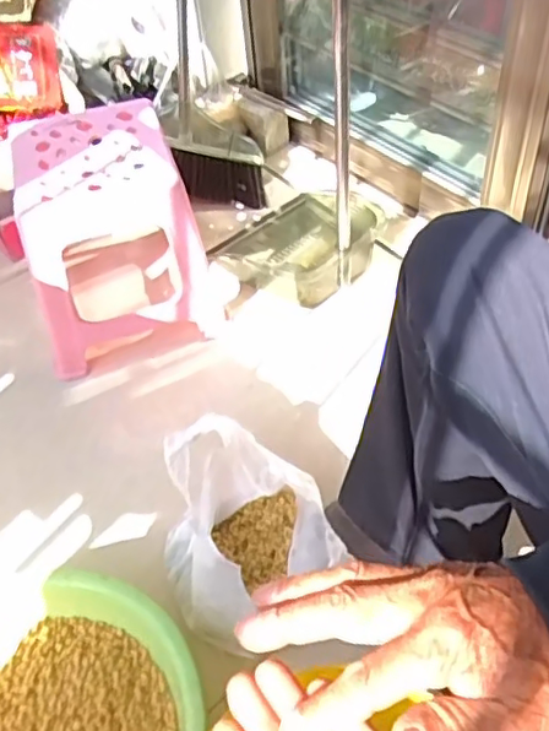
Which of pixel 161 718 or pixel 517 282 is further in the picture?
pixel 161 718

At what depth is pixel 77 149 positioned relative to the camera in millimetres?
1019

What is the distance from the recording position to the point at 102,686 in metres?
0.763

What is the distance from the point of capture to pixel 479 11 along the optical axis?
1.425 metres

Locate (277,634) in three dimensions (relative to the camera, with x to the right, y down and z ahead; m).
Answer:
(0.002, 0.129, 0.367)

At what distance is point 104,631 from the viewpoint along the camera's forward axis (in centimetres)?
80.5

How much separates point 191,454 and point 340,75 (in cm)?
49.8

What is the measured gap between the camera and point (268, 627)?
0.369 metres

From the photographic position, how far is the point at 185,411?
1015 millimetres

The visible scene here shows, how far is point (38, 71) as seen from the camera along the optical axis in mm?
1265

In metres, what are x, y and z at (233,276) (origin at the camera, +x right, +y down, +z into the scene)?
(-0.068, -0.151, 1.172)

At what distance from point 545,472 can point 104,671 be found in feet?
1.699

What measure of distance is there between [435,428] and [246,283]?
0.636 m

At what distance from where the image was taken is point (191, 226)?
997 millimetres

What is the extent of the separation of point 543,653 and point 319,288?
826mm

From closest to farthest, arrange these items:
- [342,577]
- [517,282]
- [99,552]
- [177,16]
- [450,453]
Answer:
[342,577], [517,282], [450,453], [99,552], [177,16]

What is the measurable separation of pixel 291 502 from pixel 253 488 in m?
0.050

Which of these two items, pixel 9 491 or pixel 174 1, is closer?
pixel 9 491

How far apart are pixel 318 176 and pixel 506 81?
469 mm

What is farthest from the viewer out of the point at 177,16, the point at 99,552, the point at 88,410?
the point at 177,16

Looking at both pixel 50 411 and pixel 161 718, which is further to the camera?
pixel 50 411

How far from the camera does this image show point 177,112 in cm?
123.8

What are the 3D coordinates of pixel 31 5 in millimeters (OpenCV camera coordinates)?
(-461, -680, 1273)
